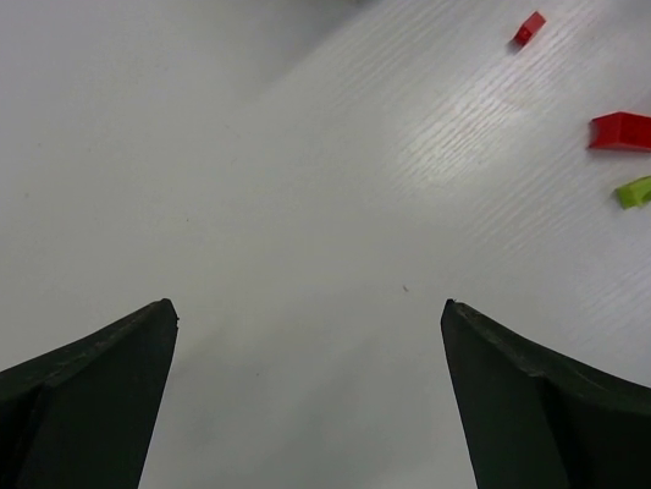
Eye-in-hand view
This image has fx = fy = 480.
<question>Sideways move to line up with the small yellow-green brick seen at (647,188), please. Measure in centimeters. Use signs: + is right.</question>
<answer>+17.1</answer>
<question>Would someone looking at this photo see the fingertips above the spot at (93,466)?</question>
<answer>yes</answer>
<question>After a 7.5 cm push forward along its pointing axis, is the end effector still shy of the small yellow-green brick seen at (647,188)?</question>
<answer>yes</answer>
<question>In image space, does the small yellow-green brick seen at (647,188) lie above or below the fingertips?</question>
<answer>above</answer>
